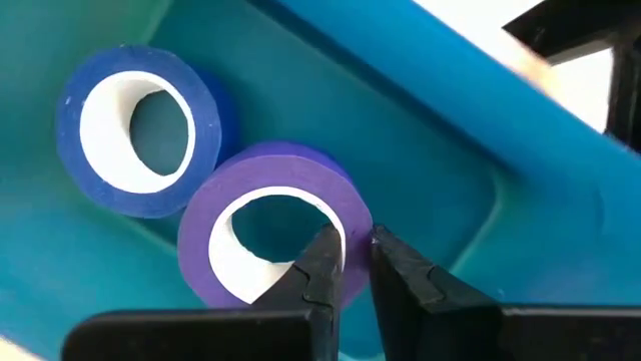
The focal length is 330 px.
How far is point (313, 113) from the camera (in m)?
0.135
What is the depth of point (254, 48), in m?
0.131
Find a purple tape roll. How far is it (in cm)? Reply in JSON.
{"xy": [281, 168], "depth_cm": 9.5}
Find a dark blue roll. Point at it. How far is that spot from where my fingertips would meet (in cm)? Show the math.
Where the fingertips would meet: pixel (356, 236), depth ≈ 10.9 cm
Dark blue roll: pixel (130, 71), depth ≈ 10.6 cm
Ahead = object depth - fingertip depth = 10.6 - 10.9 = -0.3 cm
Right of the fingertips ≈ -7.4 cm
Down from the fingertips ≈ -5.4 cm
Total distance = sqrt(ahead^2 + right^2 + down^2) = sqrt((-0.3)^2 + (-7.4)^2 + (-5.4)^2) = 9.2 cm
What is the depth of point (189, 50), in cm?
13.2
